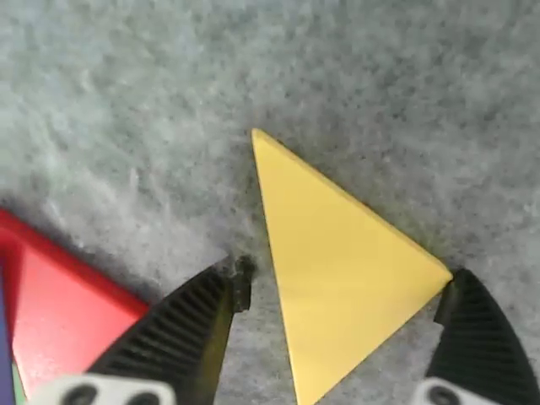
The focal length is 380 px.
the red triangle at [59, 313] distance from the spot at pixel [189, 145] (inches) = 2.6
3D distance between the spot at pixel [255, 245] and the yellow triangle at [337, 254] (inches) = 0.9
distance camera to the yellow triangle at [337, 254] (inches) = 4.1
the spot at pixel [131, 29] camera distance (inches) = 3.4
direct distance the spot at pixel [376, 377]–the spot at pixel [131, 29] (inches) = 5.1
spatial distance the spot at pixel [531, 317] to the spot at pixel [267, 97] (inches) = 4.1
